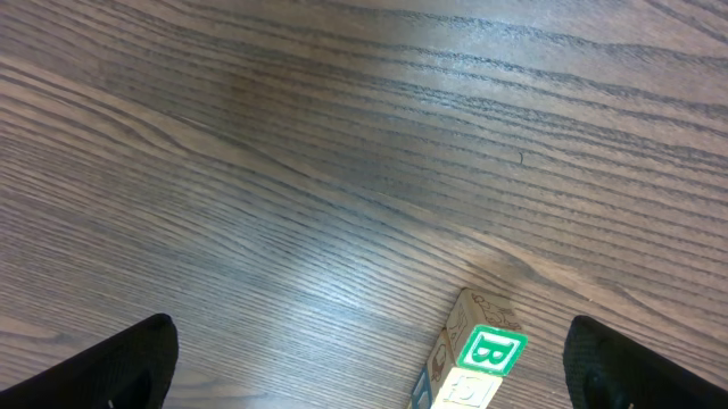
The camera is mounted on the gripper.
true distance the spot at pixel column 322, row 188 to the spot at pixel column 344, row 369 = 0.13m
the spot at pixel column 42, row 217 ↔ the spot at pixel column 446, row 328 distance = 0.23m
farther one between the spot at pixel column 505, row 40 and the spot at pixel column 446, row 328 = the spot at pixel column 446, row 328
